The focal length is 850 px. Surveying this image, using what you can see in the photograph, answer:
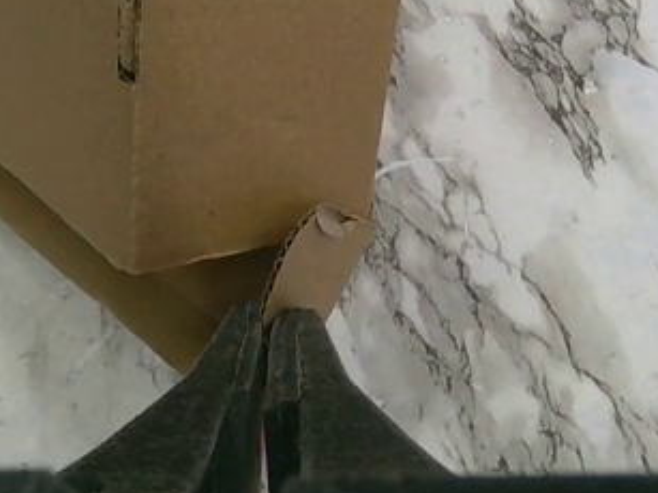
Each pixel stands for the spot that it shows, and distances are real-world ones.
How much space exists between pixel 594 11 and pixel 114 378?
224 mm

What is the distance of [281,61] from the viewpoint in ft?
0.454

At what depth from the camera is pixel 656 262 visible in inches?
11.53

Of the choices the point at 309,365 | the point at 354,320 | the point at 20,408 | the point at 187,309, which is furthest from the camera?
the point at 354,320

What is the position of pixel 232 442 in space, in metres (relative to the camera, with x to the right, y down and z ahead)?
(-0.010, 0.021, 0.090)

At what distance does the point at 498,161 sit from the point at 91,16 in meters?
0.187

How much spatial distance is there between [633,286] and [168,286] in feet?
0.575

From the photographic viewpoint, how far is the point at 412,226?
0.923 feet

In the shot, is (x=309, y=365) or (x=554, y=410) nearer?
(x=309, y=365)

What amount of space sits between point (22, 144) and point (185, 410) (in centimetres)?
9.5

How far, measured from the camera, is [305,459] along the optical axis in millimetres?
82

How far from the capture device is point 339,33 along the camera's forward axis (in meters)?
0.141

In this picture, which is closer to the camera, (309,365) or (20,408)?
(309,365)

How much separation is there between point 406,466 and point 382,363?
0.606ft

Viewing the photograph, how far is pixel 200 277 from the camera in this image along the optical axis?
0.174 meters

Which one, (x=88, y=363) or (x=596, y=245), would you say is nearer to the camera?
(x=88, y=363)

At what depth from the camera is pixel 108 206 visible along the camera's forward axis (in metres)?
0.146

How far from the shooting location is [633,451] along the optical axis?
0.883ft

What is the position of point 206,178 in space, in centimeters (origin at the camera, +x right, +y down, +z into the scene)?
(-2.1, -1.1, 14.1)

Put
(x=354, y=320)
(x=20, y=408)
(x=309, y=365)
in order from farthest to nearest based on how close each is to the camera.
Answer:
(x=354, y=320), (x=20, y=408), (x=309, y=365)

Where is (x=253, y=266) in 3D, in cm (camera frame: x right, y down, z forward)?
(-1.5, 0.4, 16.5)

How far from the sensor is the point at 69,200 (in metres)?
0.159

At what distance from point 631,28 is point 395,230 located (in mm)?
131
